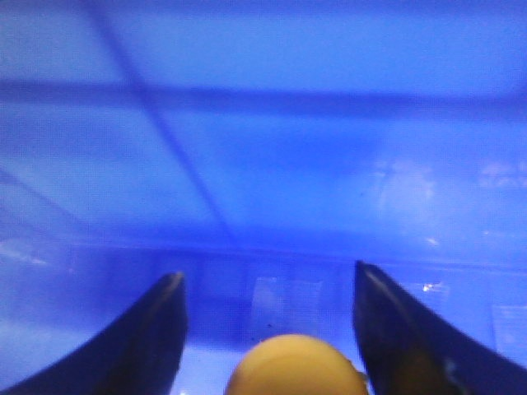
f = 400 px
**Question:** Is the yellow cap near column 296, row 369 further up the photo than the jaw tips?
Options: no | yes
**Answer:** no

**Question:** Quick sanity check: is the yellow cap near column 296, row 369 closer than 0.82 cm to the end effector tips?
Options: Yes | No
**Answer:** No

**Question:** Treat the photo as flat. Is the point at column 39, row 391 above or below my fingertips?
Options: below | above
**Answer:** below

